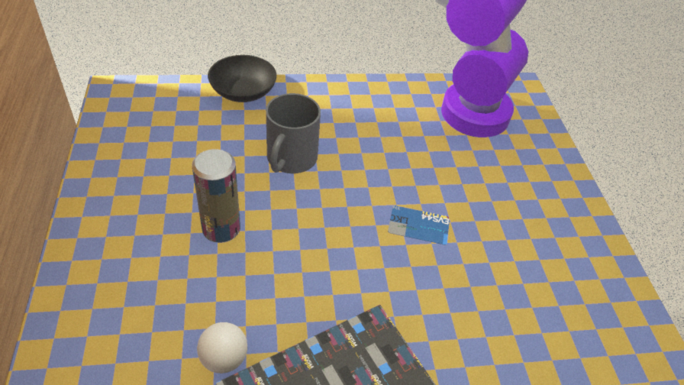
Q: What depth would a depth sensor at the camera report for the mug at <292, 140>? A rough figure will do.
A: Looks like 85 centimetres.
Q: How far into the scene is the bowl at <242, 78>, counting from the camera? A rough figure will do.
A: The bowl at <242, 78> sits about 104 centimetres away.
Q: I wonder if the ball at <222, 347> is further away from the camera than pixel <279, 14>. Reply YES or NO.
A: NO.
